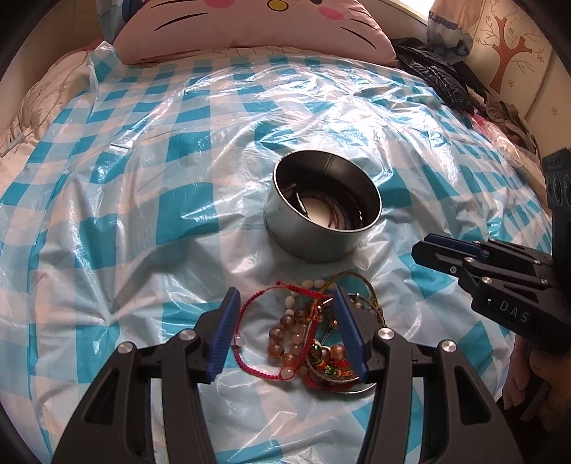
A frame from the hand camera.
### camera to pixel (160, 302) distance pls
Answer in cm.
About 14.1 cm from the camera.

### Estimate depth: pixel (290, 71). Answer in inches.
Close to 17.6 in.

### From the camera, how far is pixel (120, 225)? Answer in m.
About 0.169 m from the camera.

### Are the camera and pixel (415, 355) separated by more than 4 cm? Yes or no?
Yes

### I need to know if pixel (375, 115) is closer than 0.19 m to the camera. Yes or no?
No

